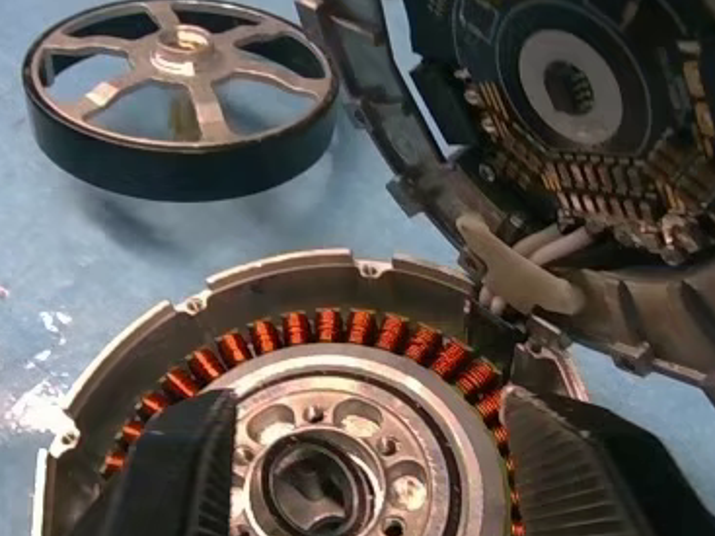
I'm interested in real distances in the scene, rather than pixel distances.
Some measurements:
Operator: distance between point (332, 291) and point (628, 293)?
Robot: 0.060 m.
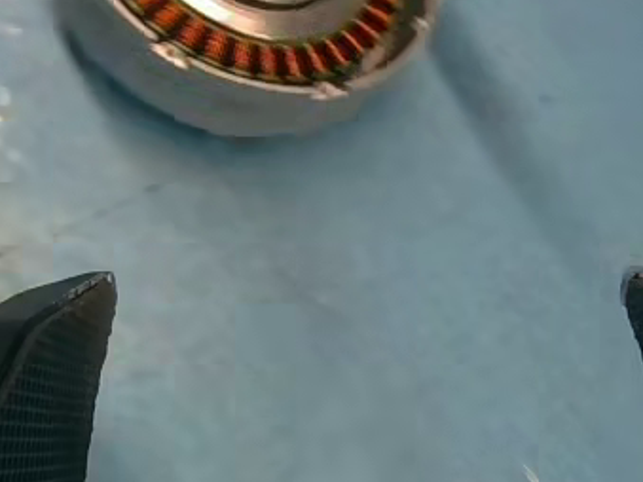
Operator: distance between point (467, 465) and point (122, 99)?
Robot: 0.125 m.
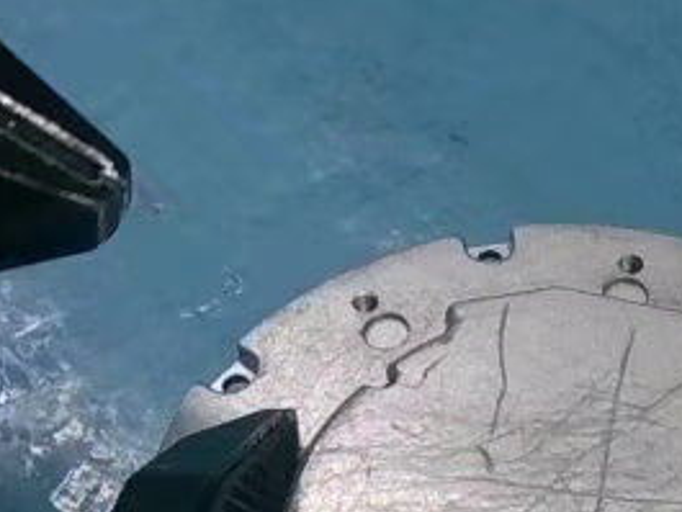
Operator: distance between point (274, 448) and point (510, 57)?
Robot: 0.147 m.
